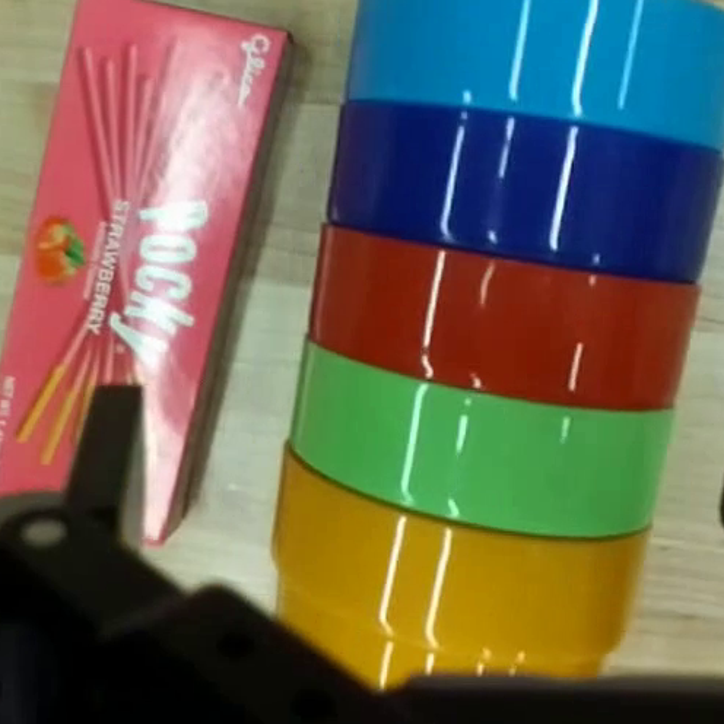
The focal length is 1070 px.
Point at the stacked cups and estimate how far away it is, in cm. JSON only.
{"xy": [502, 326], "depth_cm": 20.2}
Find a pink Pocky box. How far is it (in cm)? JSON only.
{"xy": [152, 243], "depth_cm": 29.6}
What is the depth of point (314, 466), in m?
0.22
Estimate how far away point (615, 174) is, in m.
0.20
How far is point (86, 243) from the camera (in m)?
0.30
